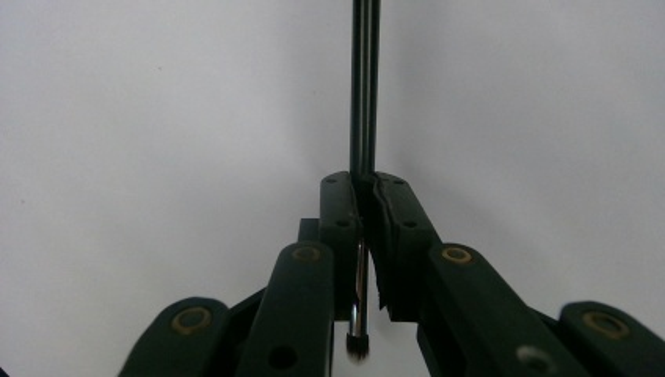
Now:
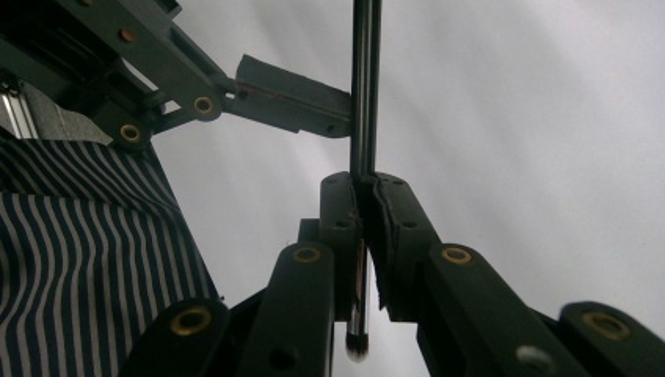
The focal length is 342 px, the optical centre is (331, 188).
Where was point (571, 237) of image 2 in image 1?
[263, 38]
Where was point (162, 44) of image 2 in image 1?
moved
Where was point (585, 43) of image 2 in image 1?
out of view
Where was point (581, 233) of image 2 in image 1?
[271, 29]
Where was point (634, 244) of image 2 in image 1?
[326, 25]
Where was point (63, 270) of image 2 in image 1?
out of view
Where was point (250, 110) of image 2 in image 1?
moved
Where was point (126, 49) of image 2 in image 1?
moved
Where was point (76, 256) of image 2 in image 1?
out of view
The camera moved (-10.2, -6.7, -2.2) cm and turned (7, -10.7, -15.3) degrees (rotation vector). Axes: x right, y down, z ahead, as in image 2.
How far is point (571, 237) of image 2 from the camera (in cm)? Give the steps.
Same point in image 1: (263, 38)
Lens distortion: small
Corrected for the turn = (263, 38) rotated by (-7, 10.7, 15.3) degrees = (363, 83)
Parallax in x = 363 − 571 = -208 px
Pixels from centre = 363 − 331 = 32 px
Depth = (focal length × move right − pixels from centre × move ahead) / parallax = (342 × (-10.2) − 32 × (-2.2)) / (-208) = (-3488.4 − (-70.4)) / (-208) = -3418 / (-208) = 16.4 cm
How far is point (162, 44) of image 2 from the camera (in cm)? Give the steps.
Same point in image 1: it moved, so can't triangulate
Depth ≈ 8.1 cm
